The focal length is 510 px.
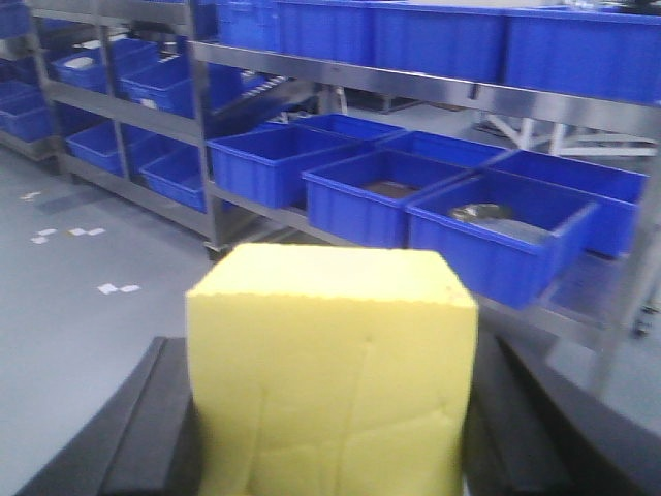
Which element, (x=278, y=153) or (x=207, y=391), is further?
(x=278, y=153)

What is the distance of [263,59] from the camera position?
5.216ft

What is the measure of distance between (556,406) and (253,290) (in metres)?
0.05

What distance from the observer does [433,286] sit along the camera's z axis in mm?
94

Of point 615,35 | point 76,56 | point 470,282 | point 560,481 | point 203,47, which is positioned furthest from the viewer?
point 76,56

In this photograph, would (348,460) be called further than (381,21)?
No

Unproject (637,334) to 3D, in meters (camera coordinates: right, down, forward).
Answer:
(1.051, 0.354, 1.759)

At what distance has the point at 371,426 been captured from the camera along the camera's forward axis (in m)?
0.09

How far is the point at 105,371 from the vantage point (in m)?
1.52

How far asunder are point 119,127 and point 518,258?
193.6cm

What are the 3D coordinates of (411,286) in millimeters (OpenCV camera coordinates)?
(15, 10, 92)

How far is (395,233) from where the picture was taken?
1.43 meters

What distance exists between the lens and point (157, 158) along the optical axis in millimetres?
2581

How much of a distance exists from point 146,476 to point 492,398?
0.190 feet

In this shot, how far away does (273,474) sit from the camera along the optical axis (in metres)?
0.09

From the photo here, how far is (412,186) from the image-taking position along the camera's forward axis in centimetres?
184.2

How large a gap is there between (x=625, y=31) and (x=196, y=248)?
1740mm

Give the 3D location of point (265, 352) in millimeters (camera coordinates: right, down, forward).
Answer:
(-11, 21, 87)

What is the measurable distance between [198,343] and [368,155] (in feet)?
5.72

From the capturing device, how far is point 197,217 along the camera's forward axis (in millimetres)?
2231

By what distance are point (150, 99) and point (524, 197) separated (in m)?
1.53

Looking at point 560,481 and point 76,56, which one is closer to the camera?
point 560,481

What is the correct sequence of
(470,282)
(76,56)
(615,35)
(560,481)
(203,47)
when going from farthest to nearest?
(76,56) > (203,47) > (470,282) > (615,35) > (560,481)
